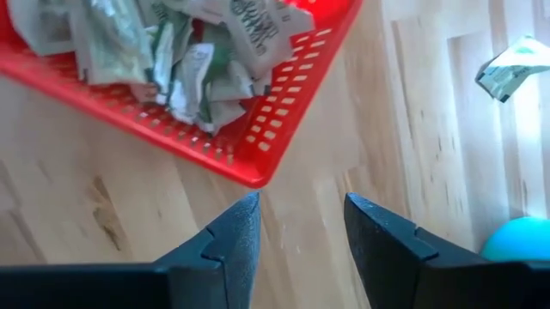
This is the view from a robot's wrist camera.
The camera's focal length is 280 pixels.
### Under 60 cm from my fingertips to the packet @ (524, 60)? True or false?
true

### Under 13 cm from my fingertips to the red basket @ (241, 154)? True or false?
true

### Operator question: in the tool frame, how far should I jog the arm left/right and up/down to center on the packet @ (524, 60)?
19.8 cm to the right and 4.9 cm up

